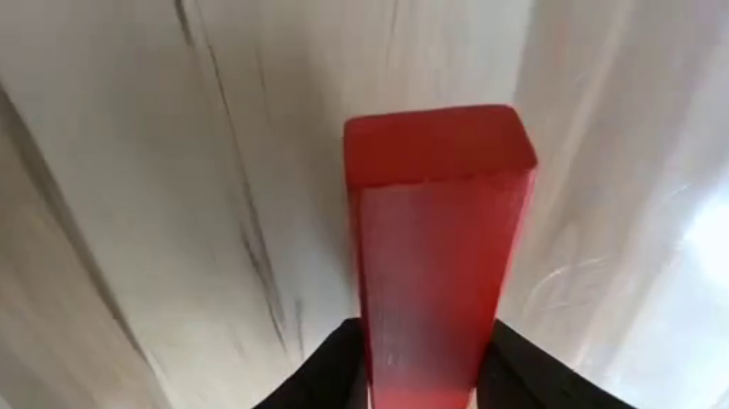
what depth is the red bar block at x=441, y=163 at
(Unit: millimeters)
60 mm
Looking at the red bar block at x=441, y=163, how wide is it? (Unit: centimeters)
2.3 cm
